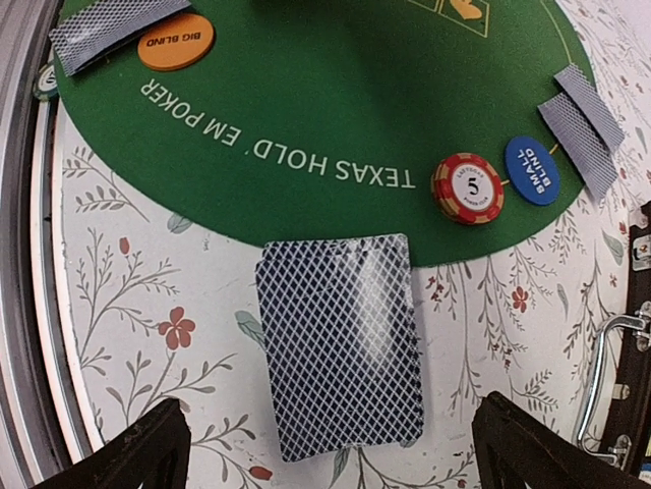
Query: Tell me the distance between the camera and the surface at (251, 208). Measure in cm. Use a full sentence.
Result: The camera sees the surface at (251, 208) at a depth of 16.3 centimetres.
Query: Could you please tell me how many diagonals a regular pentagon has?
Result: A regular pentagon has five diagonals.
Query: For this image, is the floral counter located at (132, 306) less than 20 centimetres away from the camera? (yes/no)
Result: yes
Query: How far off is the face-down deck located at (341, 346) from whoever took this picture? Measure in cm. Use a full sentence.
Result: In camera coordinates, the face-down deck located at (341, 346) has a depth of 14.0 centimetres.
Query: Out of the blue small blind button located at (532, 170) and the surface at (168, 375), which is closer in? Use a full sentence.
Result: Comparing the blue small blind button located at (532, 170) and the surface at (168, 375), the smaller distance from the camera belongs to the surface at (168, 375).
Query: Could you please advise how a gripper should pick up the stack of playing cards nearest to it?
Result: Grip opposite edges gently, keeping the cards together
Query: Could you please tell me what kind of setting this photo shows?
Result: A Texas Hold'em poker game setup
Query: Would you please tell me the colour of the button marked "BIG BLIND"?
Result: Orange
